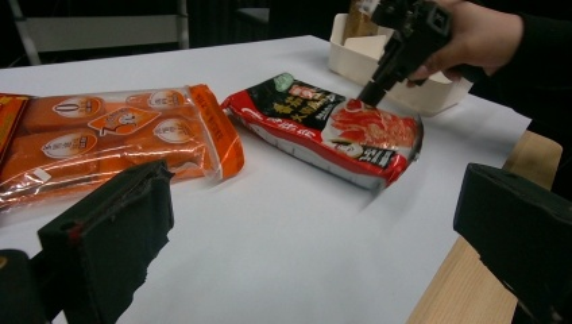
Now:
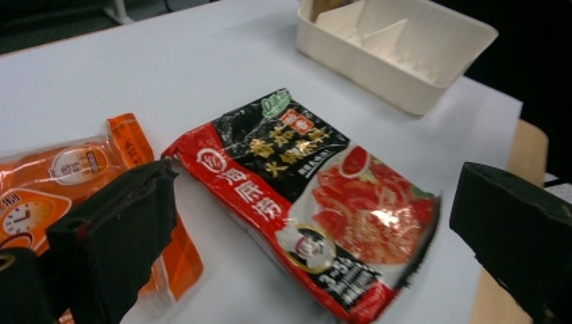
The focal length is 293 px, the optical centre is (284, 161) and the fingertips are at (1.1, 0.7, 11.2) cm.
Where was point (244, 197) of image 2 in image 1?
[288, 129]
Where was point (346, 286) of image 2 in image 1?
[377, 159]
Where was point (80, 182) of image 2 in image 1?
[165, 109]
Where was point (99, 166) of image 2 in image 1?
[178, 103]
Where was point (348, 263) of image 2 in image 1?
[374, 150]
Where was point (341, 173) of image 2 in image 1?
[348, 110]
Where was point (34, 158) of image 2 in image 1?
[138, 95]
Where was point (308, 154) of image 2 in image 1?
[318, 107]
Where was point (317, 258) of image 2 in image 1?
[352, 152]
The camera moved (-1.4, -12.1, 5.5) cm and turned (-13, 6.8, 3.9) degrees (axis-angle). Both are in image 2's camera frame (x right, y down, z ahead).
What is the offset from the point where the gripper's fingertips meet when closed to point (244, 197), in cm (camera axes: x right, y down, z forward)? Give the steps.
Same point in image 1: (288, 129)
Lens distortion: small
Corrected for the turn = (288, 129) rotated by (13, -6.8, -3.9) degrees = (248, 59)
Parallax in y = 59 − 197 = -138 px
Pixels from centre = 59 − 161 = -102 px
Depth = (focal length × move down − pixels from centre × move ahead) / parallax = (293 × (-12.1) − (-102) × 5.5) / (-138) = (-3545.3 − (-561)) / (-138) = -2984.3 / (-138) = 21.6 cm
Right of the camera = (x − centre x) × depth / focal length = (244 − 284) × 21.6 / 293 = -2.9 cm
Down from the camera = (y − centre y) × depth / focal length = (197 − 161) × 21.6 / 293 = 2.7 cm
From the fingertips = (right, down, depth) − fingertips = (-2.9, 2.7, 21.6) − (1.1, 0.7, 11.2) = (-4.0, 2.0, 10.4) cm
Between the fingers? no
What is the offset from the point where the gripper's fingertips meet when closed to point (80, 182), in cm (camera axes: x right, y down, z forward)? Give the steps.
Same point in image 1: (165, 109)
Lens distortion: small
Corrected for the turn = (165, 109) rotated by (13, -6.8, -3.9) degrees = (106, 41)
Parallax in y = 41 − 182 = -141 px
Pixels from centre = 41 − 161 = -120 px
Depth = (focal length × move down − pixels from centre × move ahead) / parallax = (293 × (-12.1) − (-120) × 5.5) / (-141) = (-3545.3 − (-660)) / (-141) = -2885.3 / (-141) = 20.5 cm
Right of the camera ≈ -14.5 cm
Down from the camera ≈ 1.5 cm
From the fingertips = (right, down, depth) − fingertips = (-14.5, 1.5, 20.5) − (1.1, 0.7, 11.2) = (-15.6, 0.8, 9.3) cm
Between the fingers? no
